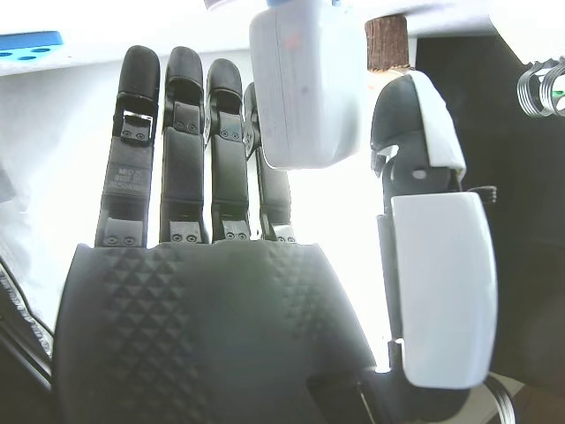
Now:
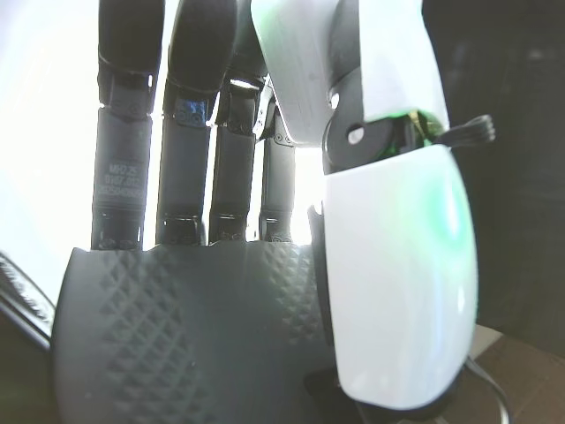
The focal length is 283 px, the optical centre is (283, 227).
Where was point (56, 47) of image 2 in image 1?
[99, 134]
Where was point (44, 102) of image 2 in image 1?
[85, 179]
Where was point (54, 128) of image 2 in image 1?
[92, 201]
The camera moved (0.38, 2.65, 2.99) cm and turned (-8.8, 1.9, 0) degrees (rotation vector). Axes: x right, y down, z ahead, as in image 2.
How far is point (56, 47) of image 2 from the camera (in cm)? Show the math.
In image 1: (99, 134)
Lens distortion: too large to triangulate
Estimated depth: about 27.8 cm
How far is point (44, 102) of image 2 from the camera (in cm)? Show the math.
In image 1: (85, 179)
Lens distortion: too large to triangulate
Estimated depth: about 29.3 cm
